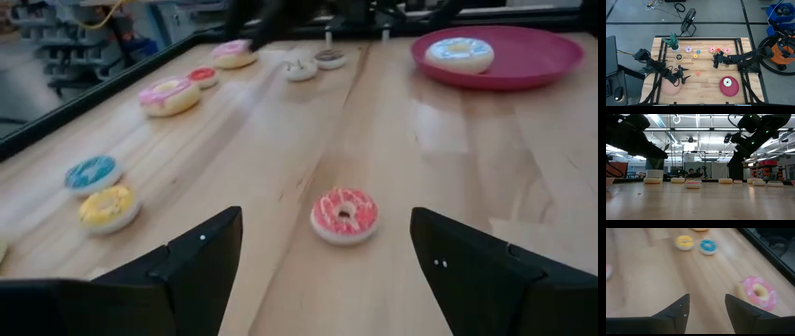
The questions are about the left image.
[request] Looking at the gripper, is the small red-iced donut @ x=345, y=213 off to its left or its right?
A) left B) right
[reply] B
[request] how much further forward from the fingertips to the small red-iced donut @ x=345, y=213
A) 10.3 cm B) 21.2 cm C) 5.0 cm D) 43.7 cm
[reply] A
